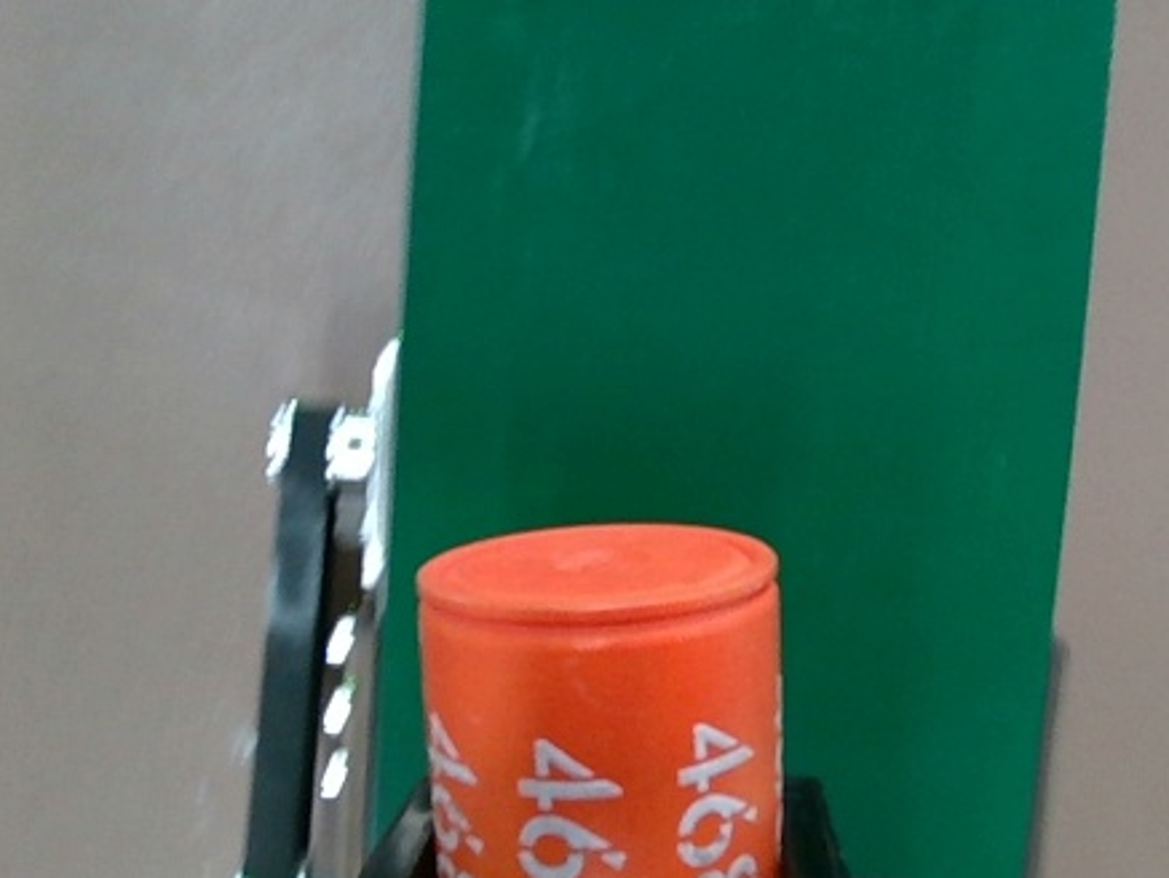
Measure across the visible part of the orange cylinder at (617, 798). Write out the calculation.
Actual size ≈ 4.3 cm
Opposite edges: (431, 805), (781, 793)
Size in the image = √((781 − 431)² + (805 − 793)²) = 350 px
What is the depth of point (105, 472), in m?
0.259
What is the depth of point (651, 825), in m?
0.116
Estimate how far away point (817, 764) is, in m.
0.228
